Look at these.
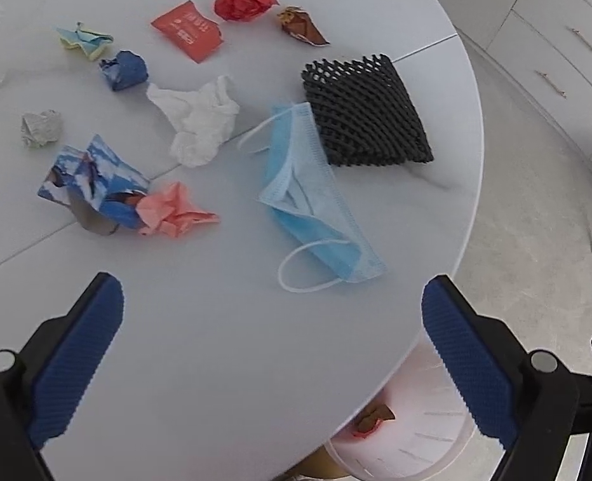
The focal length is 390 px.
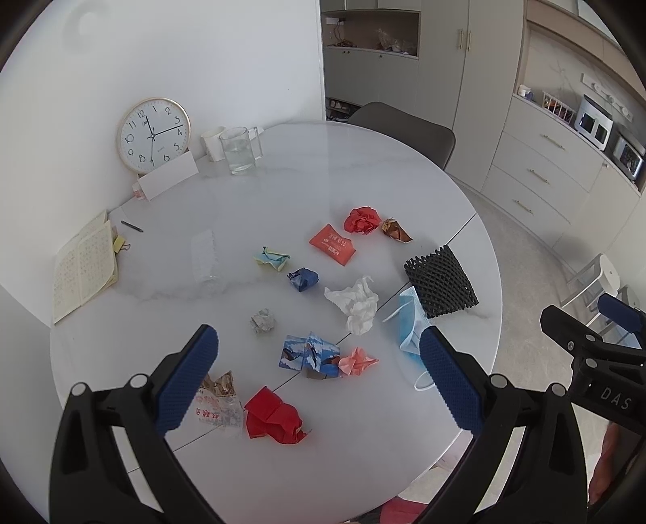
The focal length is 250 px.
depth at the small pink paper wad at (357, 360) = 326 mm
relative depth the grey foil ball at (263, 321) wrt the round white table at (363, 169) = -271 mm
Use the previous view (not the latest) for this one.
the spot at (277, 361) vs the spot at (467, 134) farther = The spot at (467, 134)
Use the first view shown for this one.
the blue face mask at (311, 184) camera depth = 334 mm
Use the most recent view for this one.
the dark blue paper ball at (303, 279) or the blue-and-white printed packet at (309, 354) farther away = The dark blue paper ball
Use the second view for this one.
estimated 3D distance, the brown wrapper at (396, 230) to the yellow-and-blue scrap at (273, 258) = 242 mm
